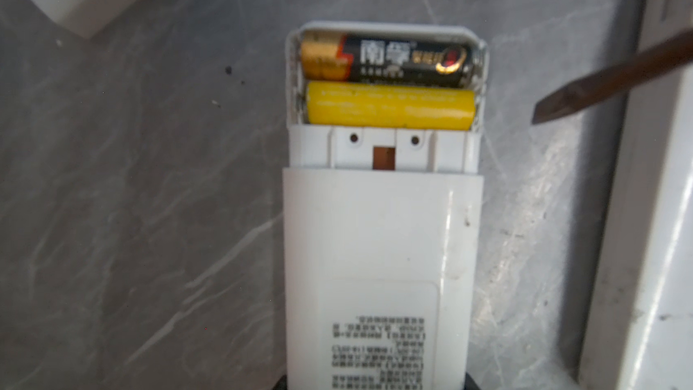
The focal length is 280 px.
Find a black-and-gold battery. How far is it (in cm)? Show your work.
Pixel: (339, 56)
Edges: (301, 54), (474, 63)
Size in the image = √((474 - 301)² + (63 - 54)²) = 173 px
Physical size ≈ 4.3 cm
Distance = focal length · physical size / size in the image = 280 · 4.3 / 173 = 7.0 cm
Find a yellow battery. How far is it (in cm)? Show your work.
Pixel: (342, 104)
Edges: (306, 101), (475, 111)
Size in the image = √((475 - 306)² + (111 - 101)²) = 169 px
Physical size ≈ 4.2 cm
Distance = focal length · physical size / size in the image = 280 · 4.2 / 169 = 7.0 cm
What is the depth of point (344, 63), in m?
0.067
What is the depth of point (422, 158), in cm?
7.0
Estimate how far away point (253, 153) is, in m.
0.088
